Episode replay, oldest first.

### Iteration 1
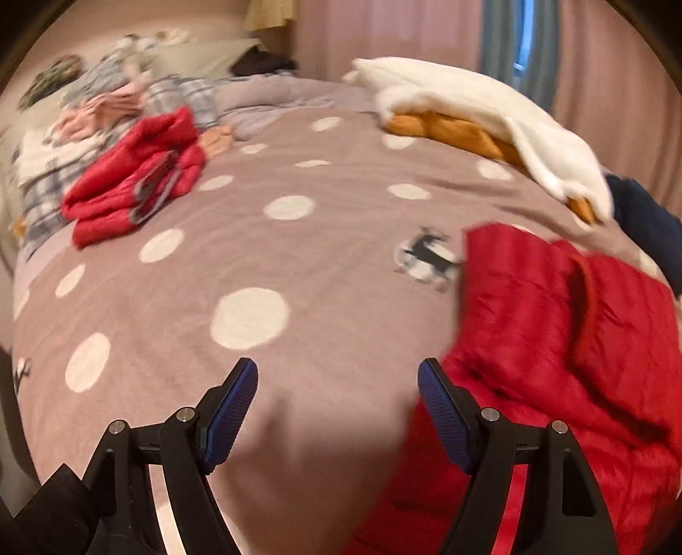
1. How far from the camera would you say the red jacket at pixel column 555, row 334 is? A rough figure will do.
That's 0.13 meters.
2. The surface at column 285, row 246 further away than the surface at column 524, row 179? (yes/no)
No
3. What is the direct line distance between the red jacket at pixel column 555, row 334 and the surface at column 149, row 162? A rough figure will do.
Best guess: 0.55 meters.
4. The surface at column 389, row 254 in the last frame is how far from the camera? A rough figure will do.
The surface at column 389, row 254 in the last frame sits about 0.27 meters away.

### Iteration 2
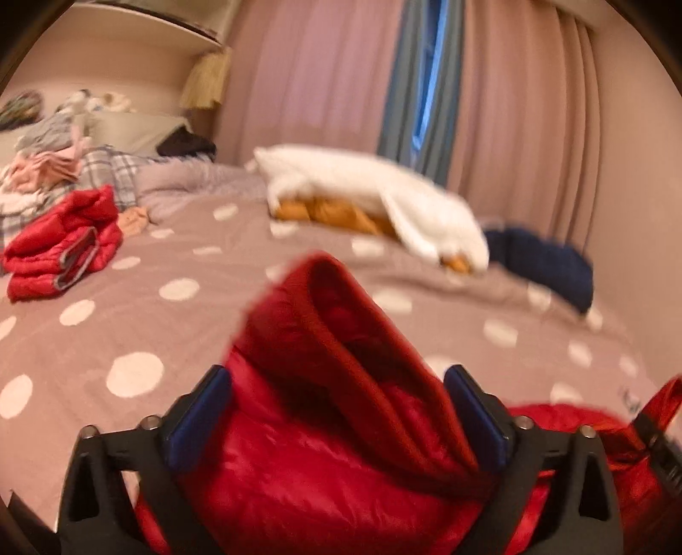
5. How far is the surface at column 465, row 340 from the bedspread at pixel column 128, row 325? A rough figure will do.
~0.46 meters
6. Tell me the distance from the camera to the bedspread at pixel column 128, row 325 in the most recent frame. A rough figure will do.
It's roughly 0.25 meters from the lens.
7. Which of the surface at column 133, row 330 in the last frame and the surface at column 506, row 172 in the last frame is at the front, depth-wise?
I'd say the surface at column 133, row 330 in the last frame.
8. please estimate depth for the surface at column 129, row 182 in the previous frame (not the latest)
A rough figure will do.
0.27 meters.
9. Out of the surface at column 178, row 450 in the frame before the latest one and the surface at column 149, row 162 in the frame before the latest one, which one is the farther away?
The surface at column 149, row 162 in the frame before the latest one sits farther back.
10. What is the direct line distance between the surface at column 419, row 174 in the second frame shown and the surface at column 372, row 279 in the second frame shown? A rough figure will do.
About 0.89 meters, straight-line.
